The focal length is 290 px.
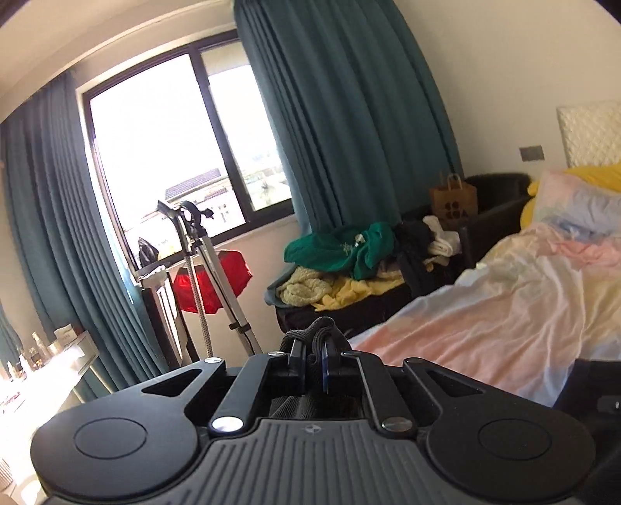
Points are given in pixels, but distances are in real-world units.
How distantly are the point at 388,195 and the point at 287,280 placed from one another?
80.4 cm

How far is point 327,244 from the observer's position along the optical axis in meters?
1.521

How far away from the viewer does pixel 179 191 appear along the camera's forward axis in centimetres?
172.0

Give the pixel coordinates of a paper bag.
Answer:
(452, 202)

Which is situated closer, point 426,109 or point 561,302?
point 561,302

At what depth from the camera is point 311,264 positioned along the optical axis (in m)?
1.537

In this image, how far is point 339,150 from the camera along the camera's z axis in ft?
5.270

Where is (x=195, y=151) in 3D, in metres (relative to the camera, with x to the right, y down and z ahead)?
(-0.770, -0.784, 1.677)

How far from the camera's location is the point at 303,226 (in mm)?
1718

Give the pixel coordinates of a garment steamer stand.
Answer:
[220,282]

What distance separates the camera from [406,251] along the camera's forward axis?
1336 millimetres

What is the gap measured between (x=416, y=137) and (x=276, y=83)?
0.978 m

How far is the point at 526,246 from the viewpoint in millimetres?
711

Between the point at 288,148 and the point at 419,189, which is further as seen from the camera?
the point at 419,189

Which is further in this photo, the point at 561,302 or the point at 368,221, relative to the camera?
the point at 368,221

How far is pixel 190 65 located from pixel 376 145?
4.653ft

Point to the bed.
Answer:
[505,311]

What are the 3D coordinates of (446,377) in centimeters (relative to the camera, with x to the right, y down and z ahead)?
(4.4, 3.5, 8.4)

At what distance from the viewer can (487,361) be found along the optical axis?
416mm

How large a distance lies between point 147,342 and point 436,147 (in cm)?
227.9

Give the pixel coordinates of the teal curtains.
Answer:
(349, 117)
